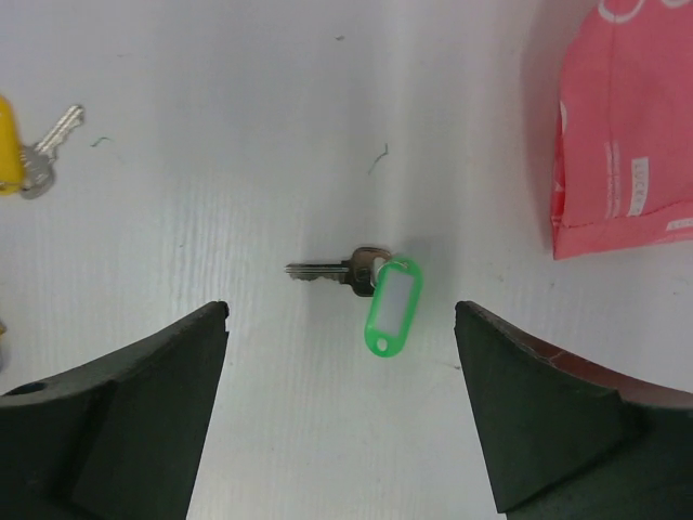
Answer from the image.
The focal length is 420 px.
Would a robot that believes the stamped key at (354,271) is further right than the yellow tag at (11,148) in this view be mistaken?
no
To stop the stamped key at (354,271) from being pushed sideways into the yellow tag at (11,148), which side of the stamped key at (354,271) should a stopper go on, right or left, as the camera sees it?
left
